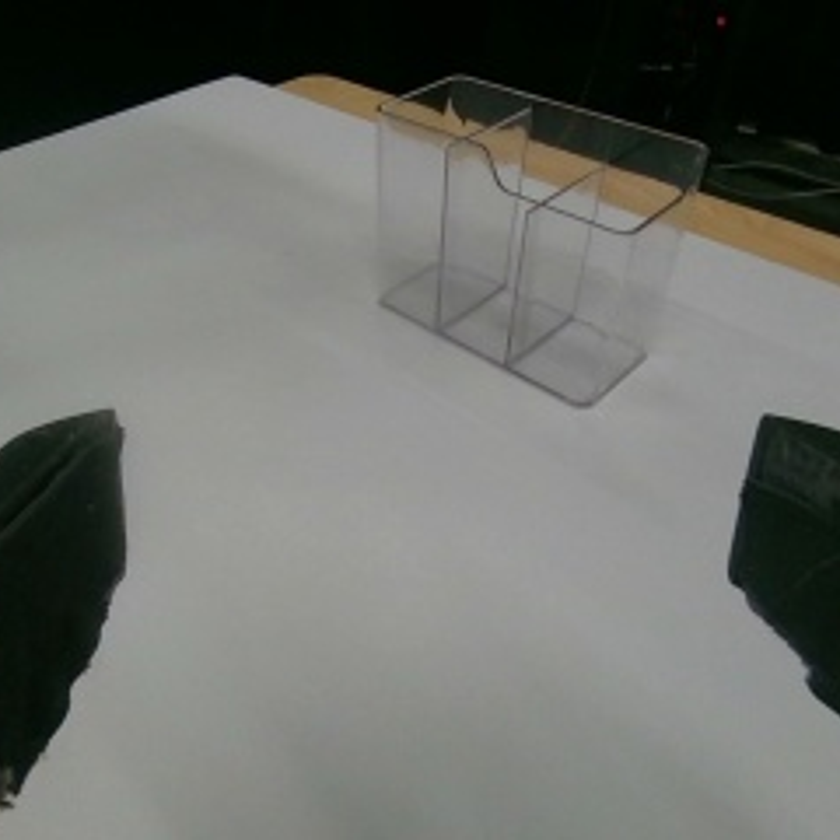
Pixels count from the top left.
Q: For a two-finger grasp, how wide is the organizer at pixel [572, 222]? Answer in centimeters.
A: Around 13.4 cm across.
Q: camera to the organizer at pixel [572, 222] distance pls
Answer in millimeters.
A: Around 287 mm.
